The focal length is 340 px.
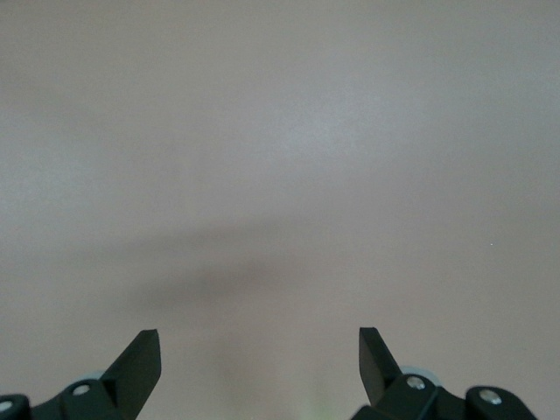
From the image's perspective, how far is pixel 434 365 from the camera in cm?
67.3

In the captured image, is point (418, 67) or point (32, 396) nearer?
point (418, 67)

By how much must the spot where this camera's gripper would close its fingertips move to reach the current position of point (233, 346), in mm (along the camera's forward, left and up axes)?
(512, 87, -210)

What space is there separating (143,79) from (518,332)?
2.869 ft

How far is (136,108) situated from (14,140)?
241 millimetres

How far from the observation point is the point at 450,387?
26.67 inches

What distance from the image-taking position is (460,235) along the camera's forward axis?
0.648 m

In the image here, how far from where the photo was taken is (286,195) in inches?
25.45

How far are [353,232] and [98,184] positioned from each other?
497mm

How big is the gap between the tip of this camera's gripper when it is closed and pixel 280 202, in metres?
0.490

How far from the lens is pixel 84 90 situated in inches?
24.48

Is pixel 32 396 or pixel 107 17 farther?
pixel 32 396

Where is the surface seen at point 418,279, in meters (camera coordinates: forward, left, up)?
(0.657, -0.266, -0.133)

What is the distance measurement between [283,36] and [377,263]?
0.461 m

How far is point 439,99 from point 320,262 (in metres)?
0.378

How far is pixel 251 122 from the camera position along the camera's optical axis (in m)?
0.632

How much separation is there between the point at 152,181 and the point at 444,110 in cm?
56.2

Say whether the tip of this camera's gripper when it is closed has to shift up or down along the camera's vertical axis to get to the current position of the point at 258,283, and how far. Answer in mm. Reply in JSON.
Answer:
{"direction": "down", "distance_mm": 80}

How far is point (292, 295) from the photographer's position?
665 mm

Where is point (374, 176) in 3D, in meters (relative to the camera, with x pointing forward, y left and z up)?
(0.642, -0.174, 0.067)

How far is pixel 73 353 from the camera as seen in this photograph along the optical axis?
26.80 inches

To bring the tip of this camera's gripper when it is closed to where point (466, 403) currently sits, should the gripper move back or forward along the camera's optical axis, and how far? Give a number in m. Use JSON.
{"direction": "back", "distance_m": 0.065}

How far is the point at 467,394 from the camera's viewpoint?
0.100 metres

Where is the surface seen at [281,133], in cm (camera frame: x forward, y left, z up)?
(63.5, 0.2, 14.6)
